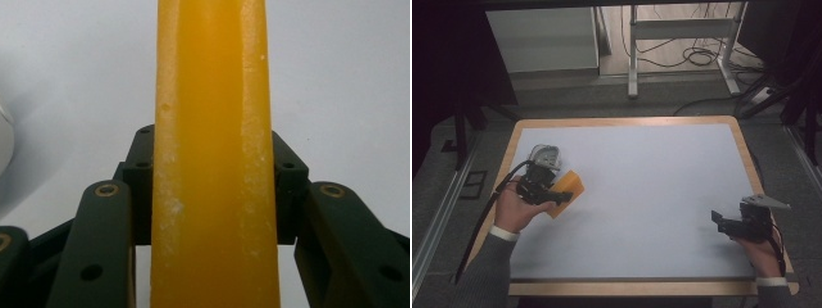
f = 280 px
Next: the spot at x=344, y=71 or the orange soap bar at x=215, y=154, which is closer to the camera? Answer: the orange soap bar at x=215, y=154
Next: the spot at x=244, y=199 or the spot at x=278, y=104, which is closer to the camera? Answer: the spot at x=244, y=199
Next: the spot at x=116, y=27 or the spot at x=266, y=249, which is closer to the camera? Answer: the spot at x=266, y=249
